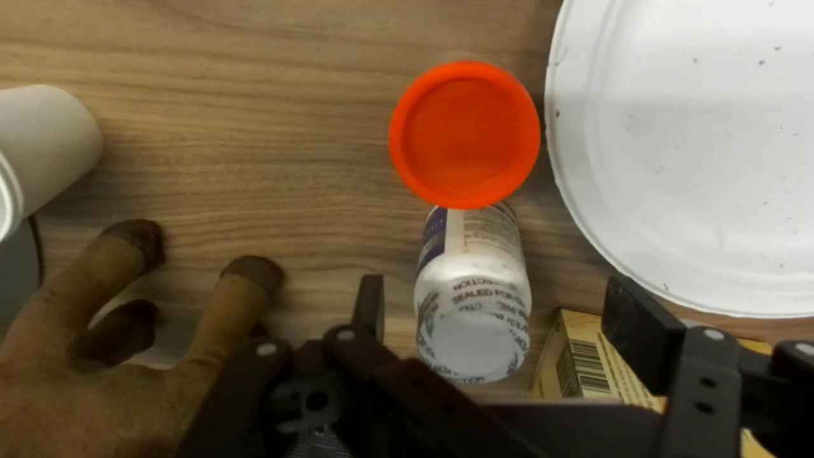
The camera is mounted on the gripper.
> Planning a pinch grasp: is the cap @ column 465, row 123 narrower than the 2cm finger gap?
No.
> Estimate the true distance between the white plate @ column 679, row 83 and the white bottle @ column 473, row 291. I need it in cm.
12.4
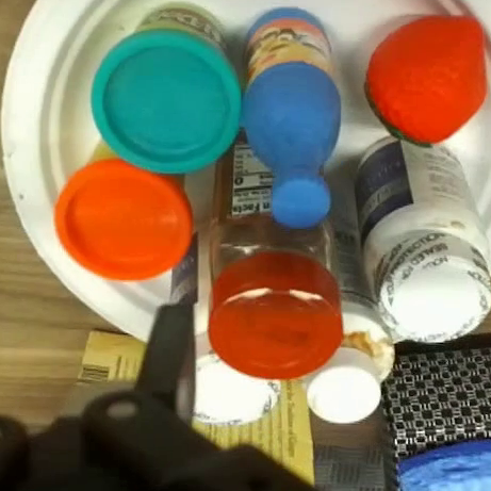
> Planning a pinch grasp: is the teal-lidded container narrower than the 10cm finger gap?
Yes.
> Estimate the true distance between the white bottle @ column 423, row 234 and the teal-lidded container @ column 167, row 85. I need it in cm.
10.1
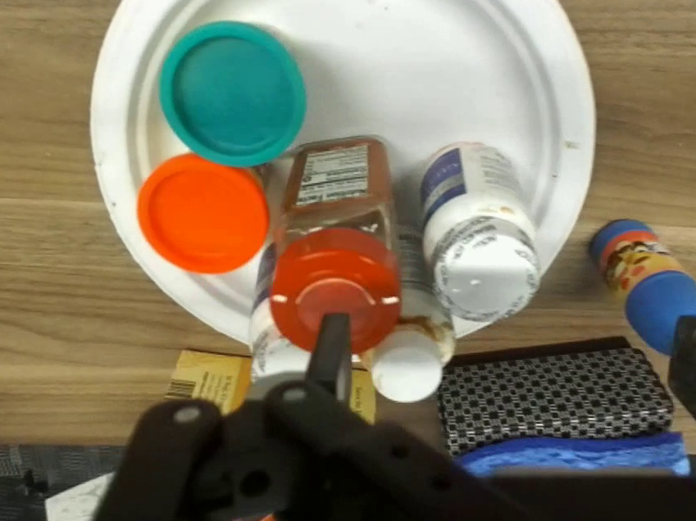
> Planning a pinch grasp: is the white bottle @ column 479, row 231 narrower than the 2cm finger gap?
No.
> Estimate the true distance between the teal-lidded container @ column 231, row 78 and the white bottle @ column 479, row 231. I need it in cm.
10.3
